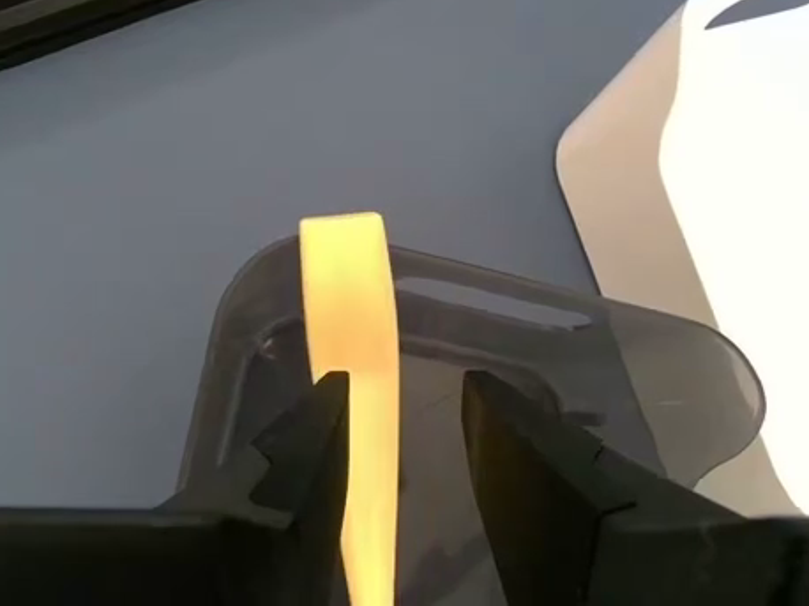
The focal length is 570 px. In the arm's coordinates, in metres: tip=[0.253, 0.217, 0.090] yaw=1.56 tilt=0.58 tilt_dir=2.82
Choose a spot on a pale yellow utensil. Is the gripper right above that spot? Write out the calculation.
Pale yellow utensil: at (355, 352)
Going straight down, the gripper lands at: (389, 395)
Gap right in the picture ≈ -0.007 m
Gap up in the picture ≈ 0.009 m
Picture right, in the arm's axes = (cos(yaw), sin(yaw)) = (cos(1.56), sin(1.56)) = (0.011, 1.000)
Picture up, in the arm's axes = (-sin(yaw), cos(yaw)) = (-1.000, 0.011)
Move = gap right × picture right + gap up × picture up = -0.007 × (0.011, 1.000) + 0.009 × (-1.000, 0.011) = (-0.009, -0.007) m
New position = tip + move = (0.253, 0.217) + (-0.009, -0.007) = (0.244, 0.210) m
Length of the move = √((-0.009)² + (-0.007)²) = 0.011 m
Lined up (within 0.02 m)? 0.011 < 0.02, so yes
